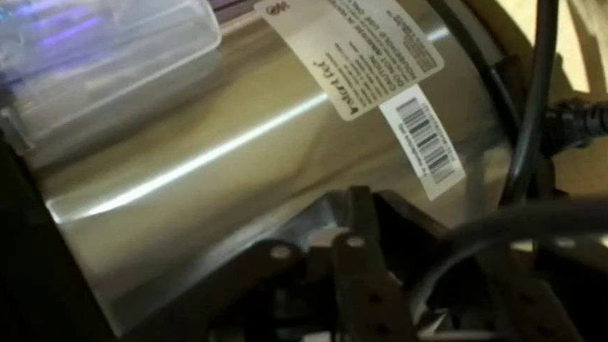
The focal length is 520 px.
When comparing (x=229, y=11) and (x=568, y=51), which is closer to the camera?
(x=229, y=11)

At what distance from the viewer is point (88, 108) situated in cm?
15.3

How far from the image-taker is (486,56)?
0.697ft

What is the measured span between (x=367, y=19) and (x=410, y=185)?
67 millimetres

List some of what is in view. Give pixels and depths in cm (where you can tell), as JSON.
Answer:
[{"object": "plug", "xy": [594, 118], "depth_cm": 19.6}, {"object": "thin black cable", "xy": [546, 25]}]

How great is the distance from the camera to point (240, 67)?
17.6 cm

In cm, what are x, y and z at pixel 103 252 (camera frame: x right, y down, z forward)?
(-5.7, 2.3, 14.4)

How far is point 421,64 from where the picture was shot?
0.653 ft

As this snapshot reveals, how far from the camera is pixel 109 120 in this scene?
154 mm

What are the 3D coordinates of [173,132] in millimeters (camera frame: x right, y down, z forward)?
(-41, -12, 160)

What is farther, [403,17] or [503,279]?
[403,17]

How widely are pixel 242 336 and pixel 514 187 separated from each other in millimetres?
138

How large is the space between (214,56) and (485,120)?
0.353ft

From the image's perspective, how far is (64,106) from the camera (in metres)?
0.150

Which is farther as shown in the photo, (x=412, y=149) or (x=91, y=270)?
(x=412, y=149)

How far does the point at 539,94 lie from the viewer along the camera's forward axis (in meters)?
0.205

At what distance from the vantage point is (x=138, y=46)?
165 millimetres

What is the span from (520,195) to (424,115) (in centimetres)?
5.4
